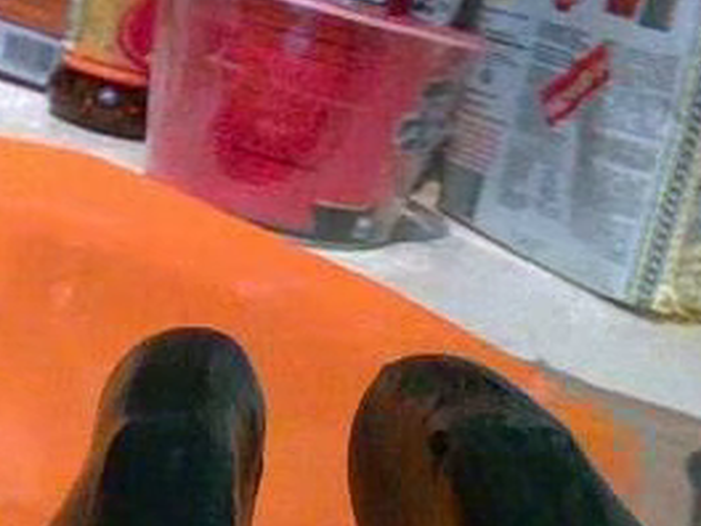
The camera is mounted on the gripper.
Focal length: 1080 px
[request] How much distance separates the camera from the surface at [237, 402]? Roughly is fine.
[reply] 4in.
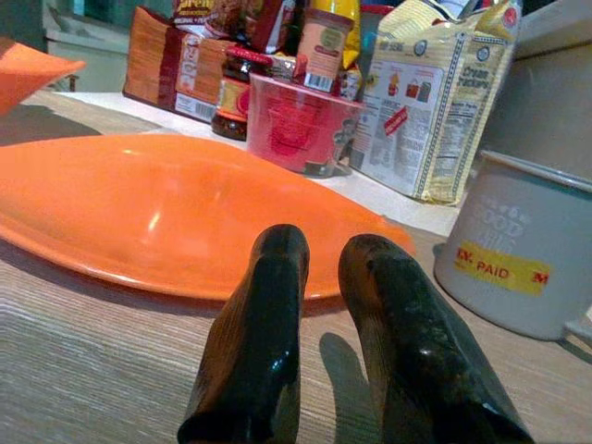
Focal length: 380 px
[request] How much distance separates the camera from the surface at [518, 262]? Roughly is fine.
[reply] 7in.
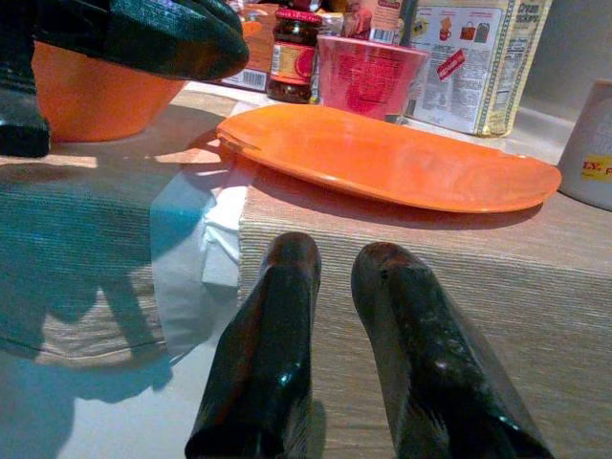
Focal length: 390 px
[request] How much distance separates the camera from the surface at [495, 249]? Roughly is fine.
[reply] 7in.
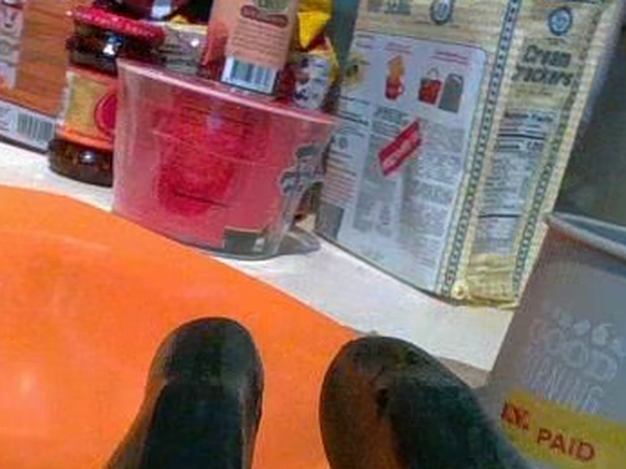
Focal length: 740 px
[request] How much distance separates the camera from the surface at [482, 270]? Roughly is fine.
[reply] 18in.
